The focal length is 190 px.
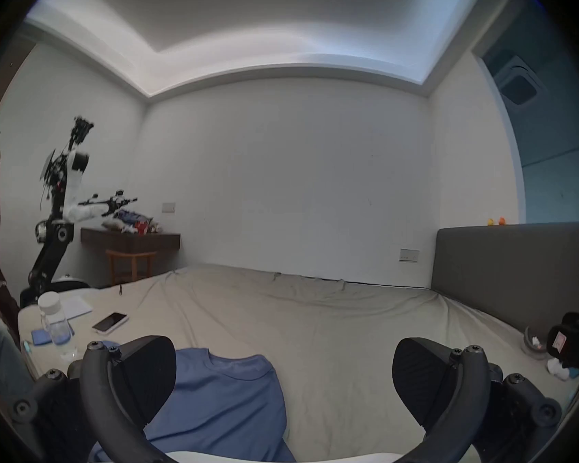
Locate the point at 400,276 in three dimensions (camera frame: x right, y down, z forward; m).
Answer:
(0.885, 0.352, 1.367)

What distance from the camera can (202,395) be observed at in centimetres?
25.8

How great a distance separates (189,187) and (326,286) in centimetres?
145.1

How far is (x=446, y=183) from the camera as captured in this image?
1243 mm

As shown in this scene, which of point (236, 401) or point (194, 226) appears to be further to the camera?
point (194, 226)

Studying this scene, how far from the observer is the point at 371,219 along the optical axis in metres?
1.42

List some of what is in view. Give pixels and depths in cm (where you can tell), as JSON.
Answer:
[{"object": "phone", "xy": [110, 322]}, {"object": "blue short-sleeved shirt", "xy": [227, 406], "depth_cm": 24.5}, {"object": "clear bottle", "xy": [55, 329]}]

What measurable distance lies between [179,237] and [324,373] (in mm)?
1682

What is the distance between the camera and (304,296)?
1.00 metres

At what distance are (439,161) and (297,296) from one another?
165.1cm

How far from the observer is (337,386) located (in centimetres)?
33.6

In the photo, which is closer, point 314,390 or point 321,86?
point 314,390

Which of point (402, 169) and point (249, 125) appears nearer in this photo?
point (402, 169)

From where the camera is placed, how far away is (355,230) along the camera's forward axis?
4.690ft

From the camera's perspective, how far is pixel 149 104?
173.1 cm

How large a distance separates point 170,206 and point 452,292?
8.061 feet

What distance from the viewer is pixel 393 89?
4.565ft

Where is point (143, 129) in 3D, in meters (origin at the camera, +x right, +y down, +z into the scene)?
(-1.778, -1.289, 1.743)
